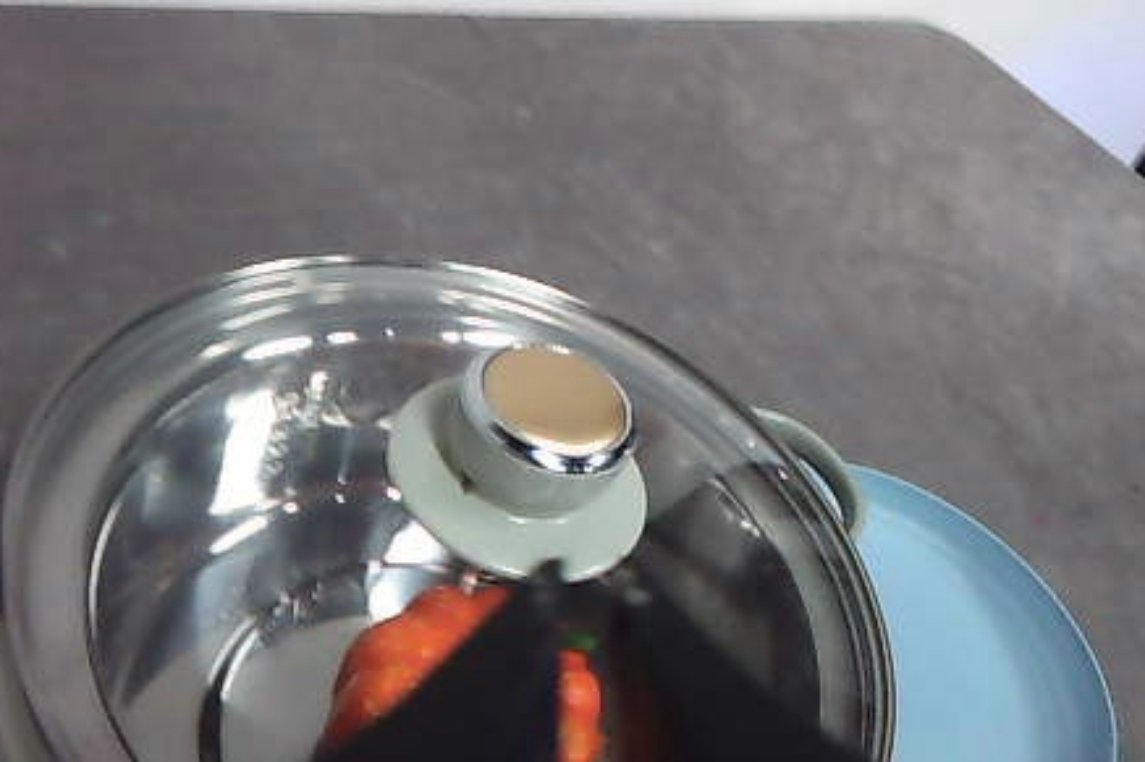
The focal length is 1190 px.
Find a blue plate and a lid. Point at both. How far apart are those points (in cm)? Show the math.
Blue plate: at (1002, 697), depth: about 52.5 cm
Lid: at (263, 467), depth: about 37.8 cm
Gap across the image: about 30.7 cm
Depth gap = 52.5 - 37.8 = 14.7 cm
Distance = sqrt(gap across the image^2 + depth gap^2) = sqrt(30.7^2 + 14.7^2) = 34.0 cm
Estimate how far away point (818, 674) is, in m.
0.35
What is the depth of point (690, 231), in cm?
74.4
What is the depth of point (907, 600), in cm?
55.3
